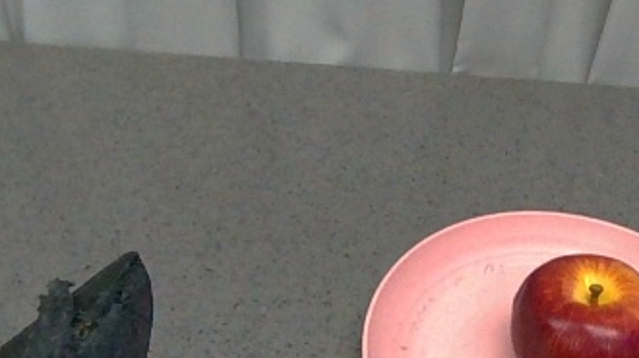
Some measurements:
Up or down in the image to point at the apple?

down

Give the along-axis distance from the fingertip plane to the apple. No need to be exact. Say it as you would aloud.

two hundred millimetres

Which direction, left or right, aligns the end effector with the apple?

right

